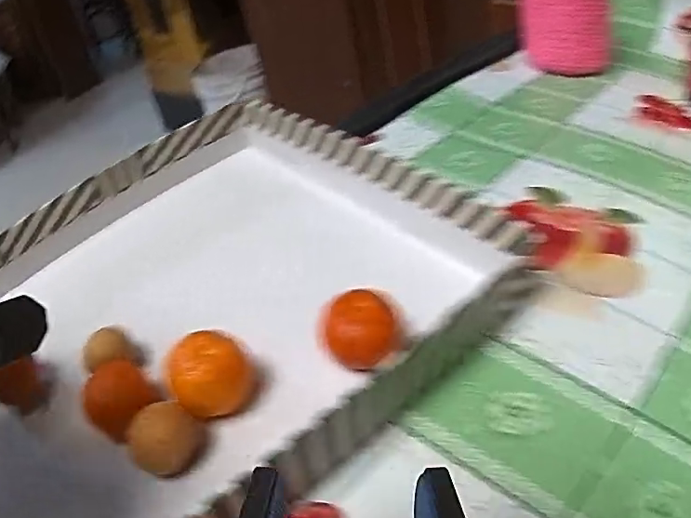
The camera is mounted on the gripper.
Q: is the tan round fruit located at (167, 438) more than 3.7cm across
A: No.
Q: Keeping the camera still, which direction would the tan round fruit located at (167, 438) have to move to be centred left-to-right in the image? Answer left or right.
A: right
